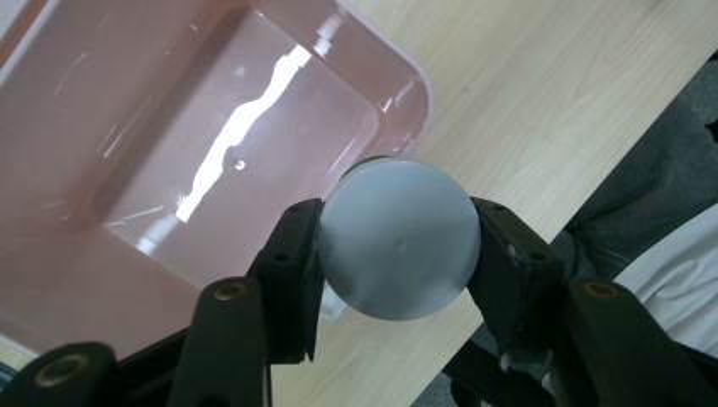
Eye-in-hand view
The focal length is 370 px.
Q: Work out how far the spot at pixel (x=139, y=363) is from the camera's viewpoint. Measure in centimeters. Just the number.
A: 6.1
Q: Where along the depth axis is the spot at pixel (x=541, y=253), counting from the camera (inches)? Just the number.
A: 2.9
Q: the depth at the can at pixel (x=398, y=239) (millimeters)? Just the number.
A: 88
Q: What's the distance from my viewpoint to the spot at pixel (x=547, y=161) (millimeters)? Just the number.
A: 319
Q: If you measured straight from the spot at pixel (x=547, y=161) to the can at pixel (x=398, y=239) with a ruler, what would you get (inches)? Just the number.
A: 11.1
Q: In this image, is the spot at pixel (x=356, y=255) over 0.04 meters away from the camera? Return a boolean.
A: True
